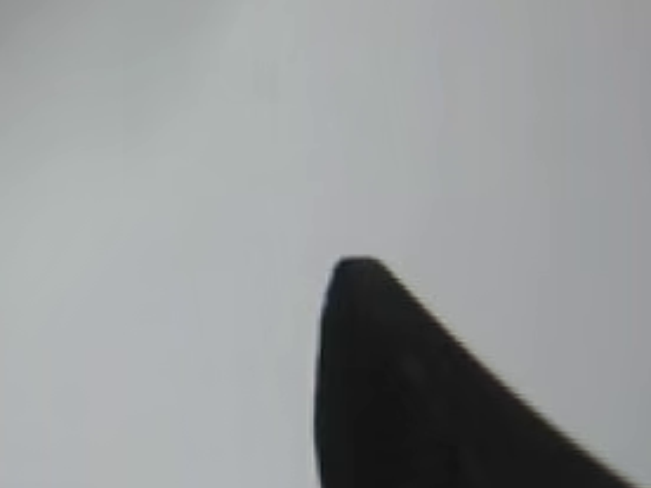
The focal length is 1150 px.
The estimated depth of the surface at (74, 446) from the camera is 36.1 centimetres.
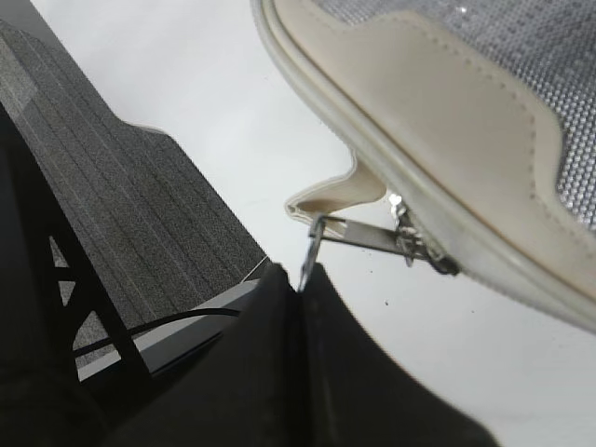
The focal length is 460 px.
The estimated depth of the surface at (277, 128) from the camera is 29.6 centimetres.
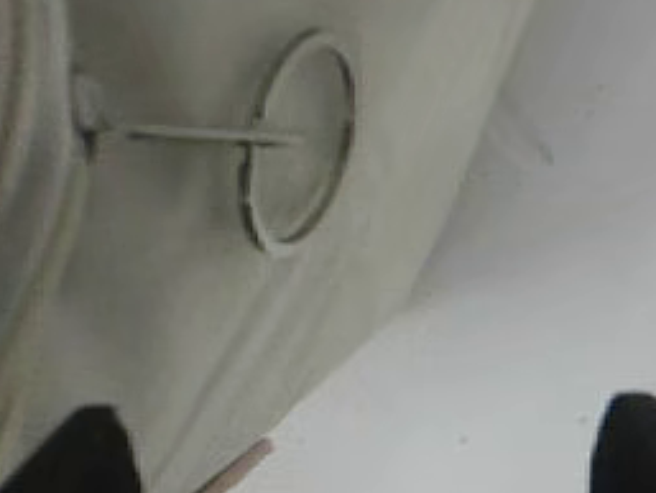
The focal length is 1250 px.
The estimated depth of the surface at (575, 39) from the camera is 23.6 centimetres.
